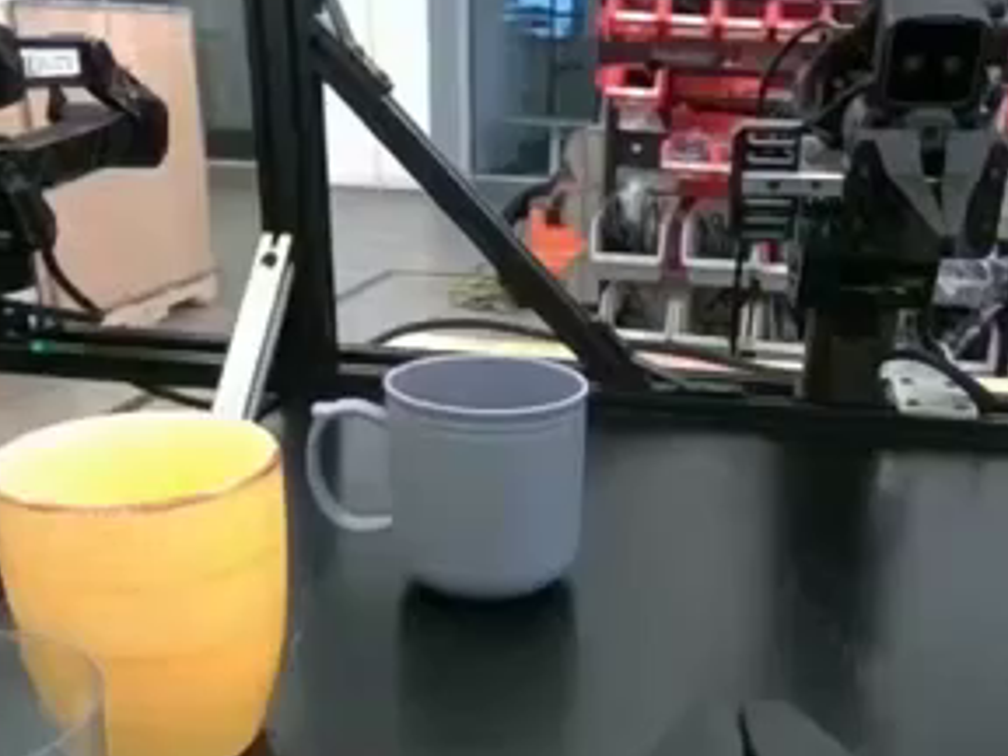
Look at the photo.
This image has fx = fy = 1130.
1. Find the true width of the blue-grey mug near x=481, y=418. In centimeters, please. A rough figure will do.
12 centimeters
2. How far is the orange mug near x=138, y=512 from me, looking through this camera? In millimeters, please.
313 millimeters
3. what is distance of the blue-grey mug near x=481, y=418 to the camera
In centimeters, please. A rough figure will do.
45 centimeters
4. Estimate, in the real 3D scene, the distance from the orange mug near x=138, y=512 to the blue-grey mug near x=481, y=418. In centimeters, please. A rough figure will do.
16 centimeters
